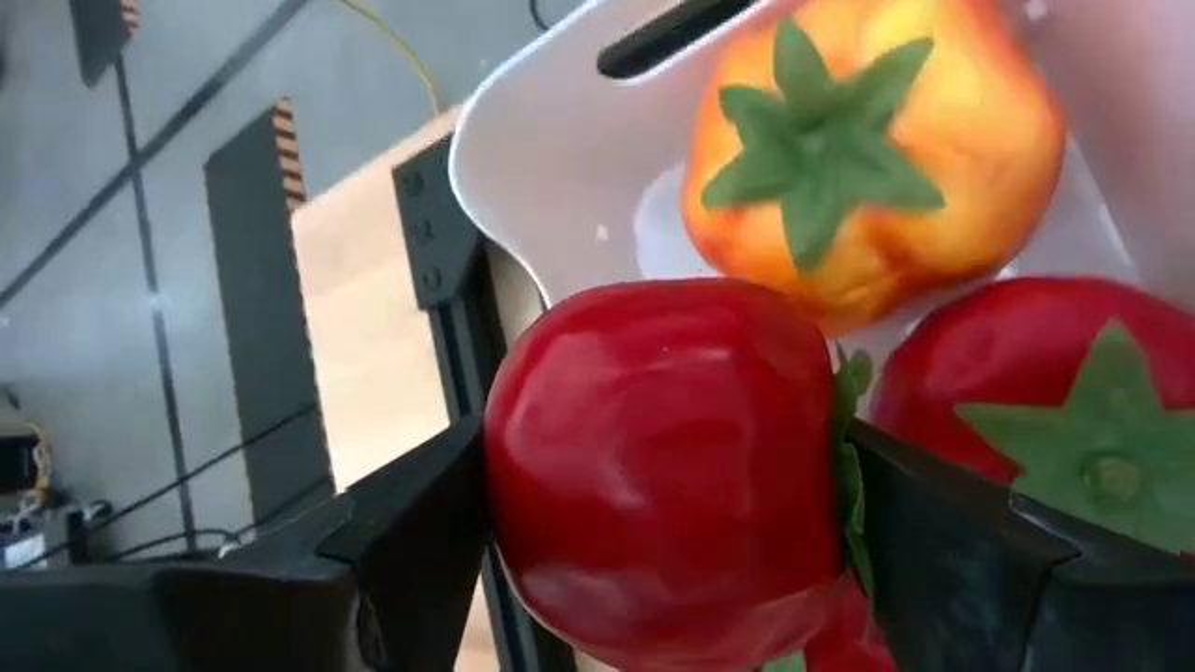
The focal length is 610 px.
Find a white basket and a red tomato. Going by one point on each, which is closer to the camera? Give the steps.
White basket: at (570, 148), depth ≈ 16.5 cm
Red tomato: at (658, 413), depth ≈ 8.4 cm
Compare the depths: 8.4 < 16.5
Closer to the camera: red tomato
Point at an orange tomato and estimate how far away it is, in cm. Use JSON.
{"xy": [977, 129], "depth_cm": 10.6}
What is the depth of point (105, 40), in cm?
254.8
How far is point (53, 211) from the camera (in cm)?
289.5
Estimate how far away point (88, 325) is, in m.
2.650
